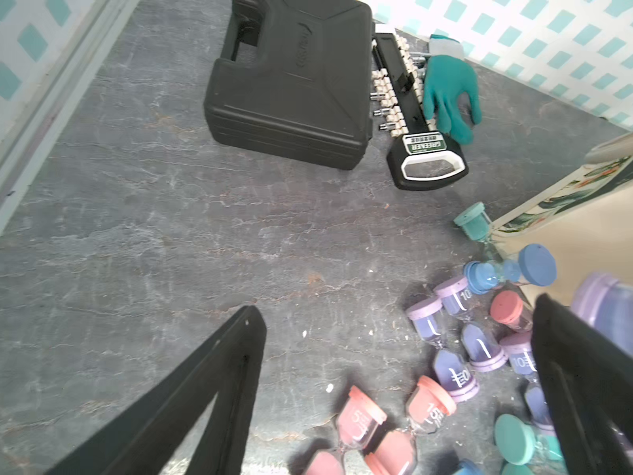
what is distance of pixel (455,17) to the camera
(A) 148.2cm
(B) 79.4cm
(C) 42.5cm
C
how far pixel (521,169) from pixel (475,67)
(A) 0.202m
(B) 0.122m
A
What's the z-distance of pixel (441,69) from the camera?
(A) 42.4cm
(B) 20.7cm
A
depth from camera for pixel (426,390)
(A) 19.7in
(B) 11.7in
B
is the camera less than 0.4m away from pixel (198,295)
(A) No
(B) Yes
B
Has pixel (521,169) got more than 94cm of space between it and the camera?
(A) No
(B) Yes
A
